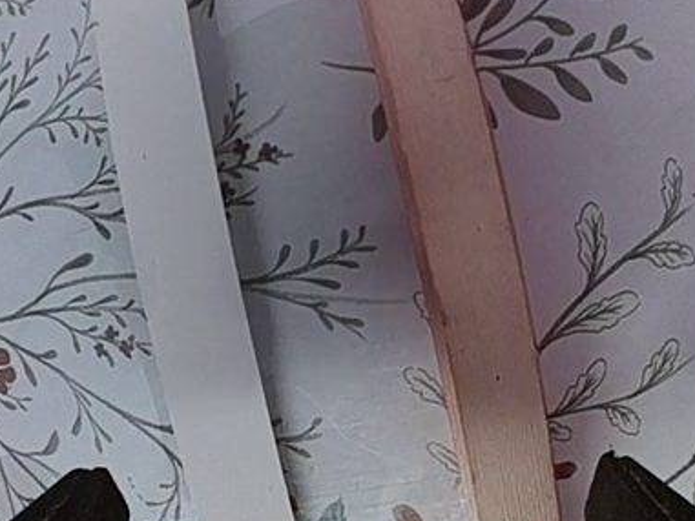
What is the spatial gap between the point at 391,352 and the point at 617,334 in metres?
0.05

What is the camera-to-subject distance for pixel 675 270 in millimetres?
115

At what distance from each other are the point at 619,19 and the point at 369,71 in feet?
0.18

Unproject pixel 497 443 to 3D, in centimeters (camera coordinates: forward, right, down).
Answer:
(11.8, 2.9, 3.7)

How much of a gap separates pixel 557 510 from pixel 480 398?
0.03m

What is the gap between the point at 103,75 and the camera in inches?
5.71

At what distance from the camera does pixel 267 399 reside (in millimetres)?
141

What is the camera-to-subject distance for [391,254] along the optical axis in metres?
0.13

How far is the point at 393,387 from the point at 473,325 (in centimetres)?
2.7

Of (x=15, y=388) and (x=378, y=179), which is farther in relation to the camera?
(x=15, y=388)

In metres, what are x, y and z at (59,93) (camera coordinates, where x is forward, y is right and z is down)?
(0.149, -0.077, -0.043)

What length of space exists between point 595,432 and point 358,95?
0.09 metres

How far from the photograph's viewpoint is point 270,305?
0.14 metres

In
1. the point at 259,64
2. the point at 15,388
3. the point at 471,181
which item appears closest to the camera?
the point at 471,181

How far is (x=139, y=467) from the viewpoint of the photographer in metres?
0.15

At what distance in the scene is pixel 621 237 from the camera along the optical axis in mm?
117

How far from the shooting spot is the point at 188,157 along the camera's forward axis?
140 millimetres

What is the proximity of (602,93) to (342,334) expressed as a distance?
0.244 ft

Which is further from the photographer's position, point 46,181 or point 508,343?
point 46,181

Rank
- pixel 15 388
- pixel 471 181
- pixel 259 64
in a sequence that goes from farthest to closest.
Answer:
pixel 15 388, pixel 259 64, pixel 471 181

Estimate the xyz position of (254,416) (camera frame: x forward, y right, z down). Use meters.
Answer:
(0.143, -0.022, 0.037)

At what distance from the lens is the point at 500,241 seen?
113mm

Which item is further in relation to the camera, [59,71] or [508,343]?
[59,71]
